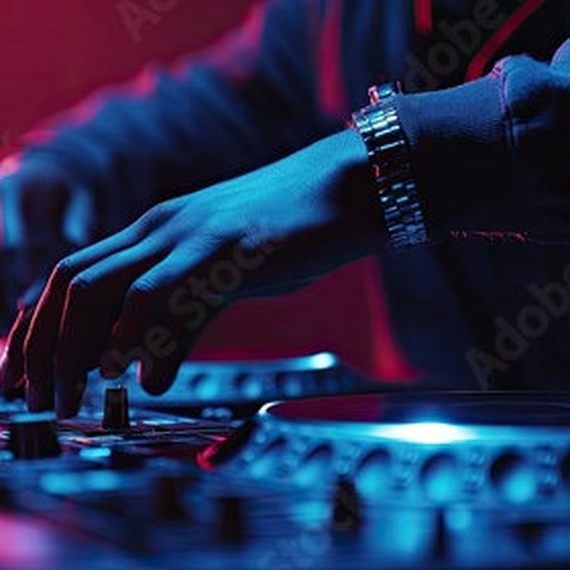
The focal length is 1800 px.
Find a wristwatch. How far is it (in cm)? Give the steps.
Location: (391, 167)
Opposite edges: (373, 86), (410, 247)
Size in the image = sqrt((410 - 373)^2 + (247 - 86)^2) = 165 px
Physical size: about 6.5 cm
Depth = focal length * physical size / size in the image = 1800 * 6.5 / 165 = 70.9 cm
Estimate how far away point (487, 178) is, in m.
0.70
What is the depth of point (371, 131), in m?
0.71
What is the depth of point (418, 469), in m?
0.56
